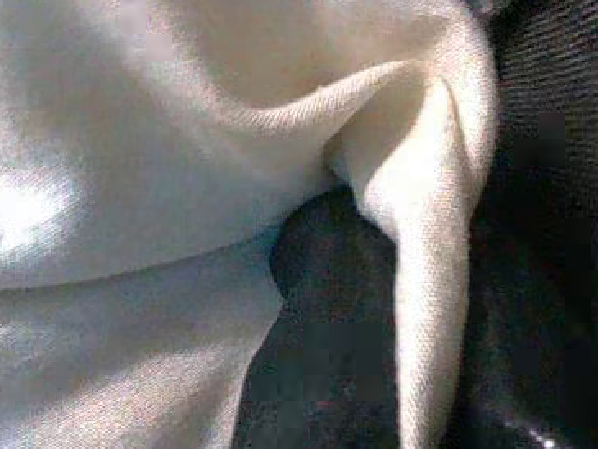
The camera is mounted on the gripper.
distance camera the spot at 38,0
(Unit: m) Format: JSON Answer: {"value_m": 0.061}
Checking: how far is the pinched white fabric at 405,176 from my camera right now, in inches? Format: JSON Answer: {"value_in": 2.6}
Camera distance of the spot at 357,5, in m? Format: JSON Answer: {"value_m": 0.067}
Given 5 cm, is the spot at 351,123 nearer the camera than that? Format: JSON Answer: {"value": false}
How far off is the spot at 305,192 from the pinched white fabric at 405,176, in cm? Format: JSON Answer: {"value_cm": 1.4}
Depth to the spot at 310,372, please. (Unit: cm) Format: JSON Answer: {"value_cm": 6.1}
